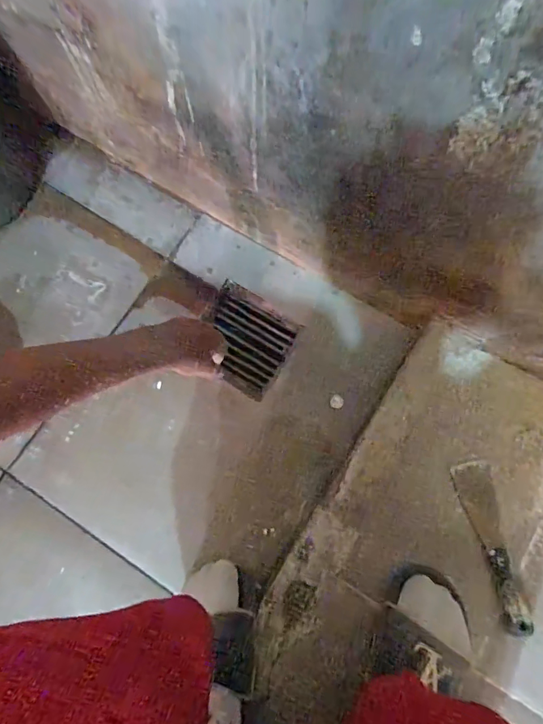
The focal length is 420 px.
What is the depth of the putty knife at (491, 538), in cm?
53.1
